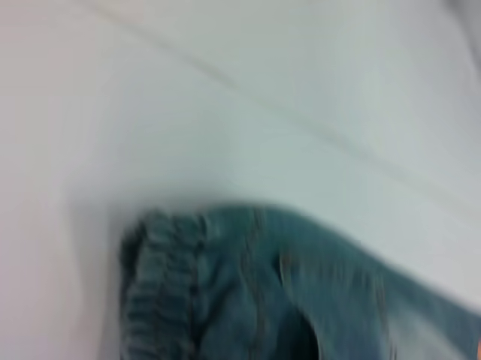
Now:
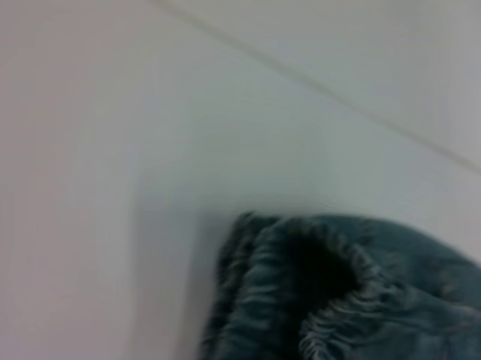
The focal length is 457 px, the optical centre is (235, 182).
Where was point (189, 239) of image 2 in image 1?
[91, 219]
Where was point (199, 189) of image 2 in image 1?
[101, 174]
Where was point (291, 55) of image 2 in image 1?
[193, 50]
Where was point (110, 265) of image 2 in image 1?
[16, 242]
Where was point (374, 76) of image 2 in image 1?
[269, 69]
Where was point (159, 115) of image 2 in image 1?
[64, 106]
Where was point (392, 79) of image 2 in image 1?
[286, 72]
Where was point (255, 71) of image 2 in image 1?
[158, 64]
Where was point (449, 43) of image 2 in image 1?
[341, 39]
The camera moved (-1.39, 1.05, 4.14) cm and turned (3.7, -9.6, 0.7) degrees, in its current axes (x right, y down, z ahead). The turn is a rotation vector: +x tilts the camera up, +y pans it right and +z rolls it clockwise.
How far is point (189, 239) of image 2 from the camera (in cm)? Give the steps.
In image 1: (91, 219)
Lens distortion: small
With the camera's turn undone = (91, 219) rotated by (-3.7, 9.6, -0.7) degrees = (172, 248)
Shift in x = 172 − 189 = -17 px
Pixels from centre = 172 − 235 = -63 px
Depth = (focal length × move right − pixels from centre × move ahead) ÷ shift = (457 × (-1.39) − (-63) × 4.14) ÷ (-17) = (-635.23 − (-260.82)) ÷ (-17) = -374.41 ÷ (-17) = 22.0 cm
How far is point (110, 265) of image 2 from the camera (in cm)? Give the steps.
In image 1: (16, 242)
Lens distortion: small
With the camera's turn undone = (16, 242) rotated by (-3.7, 9.6, -0.7) degrees = (103, 270)
Shift in x = 103 − 110 = -7 px, too small to triangulate
Estimated depth ≈ 19.8 cm
